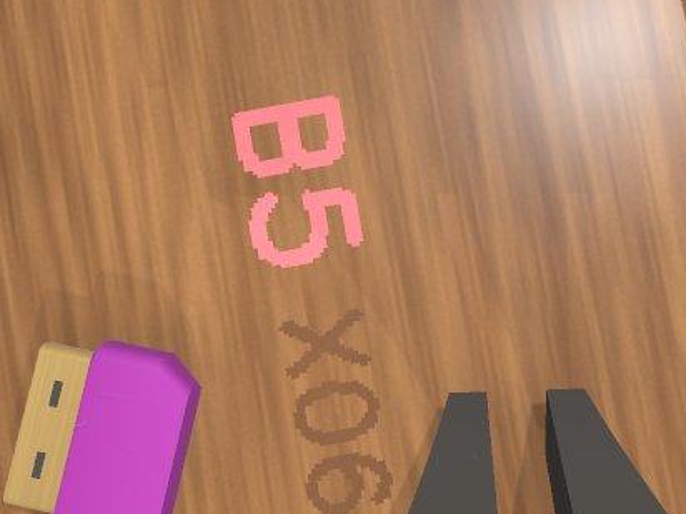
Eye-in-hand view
Ignoring sideways offset, point (578, 340) is ahead of the fingertips along the gripper's axis by 11 mm.
Measured from the fingertips, the plug is 71 mm away.
Seen from the wrist camera, point (578, 340) is offset from the fingertips by 12 mm to the right.
To bring the jaws onto point (578, 340) vertically in the wrist view, the gripper should travel 10 mm up.
